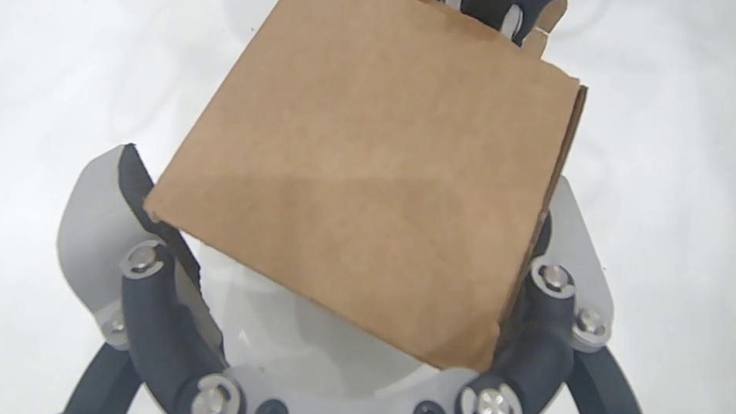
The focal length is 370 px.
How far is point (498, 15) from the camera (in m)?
0.09
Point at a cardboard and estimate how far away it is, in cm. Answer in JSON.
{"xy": [378, 154], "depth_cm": 9.0}
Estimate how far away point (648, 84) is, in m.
0.19
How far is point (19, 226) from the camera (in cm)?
15.5
